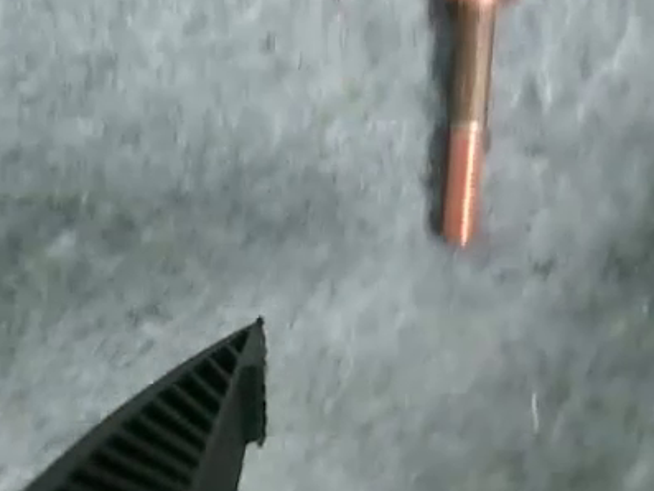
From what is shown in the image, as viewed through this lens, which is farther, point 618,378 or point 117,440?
point 618,378

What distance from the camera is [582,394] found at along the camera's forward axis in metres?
0.189

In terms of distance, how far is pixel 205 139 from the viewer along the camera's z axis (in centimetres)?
18.9

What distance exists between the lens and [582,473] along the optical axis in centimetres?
18.7

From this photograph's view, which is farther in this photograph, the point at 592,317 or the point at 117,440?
the point at 592,317

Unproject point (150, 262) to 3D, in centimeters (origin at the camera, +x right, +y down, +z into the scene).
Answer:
(-4.4, 0.4, 18.5)

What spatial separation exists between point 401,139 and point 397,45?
2.5 centimetres

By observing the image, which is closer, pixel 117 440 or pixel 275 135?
pixel 117 440

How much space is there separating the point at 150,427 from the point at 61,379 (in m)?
0.090

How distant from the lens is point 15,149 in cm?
18.6

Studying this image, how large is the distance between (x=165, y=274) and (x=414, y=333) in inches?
2.52

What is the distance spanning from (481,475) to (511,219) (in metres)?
0.064

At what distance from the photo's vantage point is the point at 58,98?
0.616ft

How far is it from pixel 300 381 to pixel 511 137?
3.27 inches

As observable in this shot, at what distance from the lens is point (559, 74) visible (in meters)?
0.197

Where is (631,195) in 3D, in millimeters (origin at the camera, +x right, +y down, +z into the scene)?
(79, -13, 195)

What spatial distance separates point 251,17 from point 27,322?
96 mm

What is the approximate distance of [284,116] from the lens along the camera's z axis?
191mm

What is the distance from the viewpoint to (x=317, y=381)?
0.608 feet

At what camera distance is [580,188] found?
195 millimetres

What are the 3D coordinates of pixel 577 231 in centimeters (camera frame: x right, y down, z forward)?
(6.4, -0.4, 19.3)
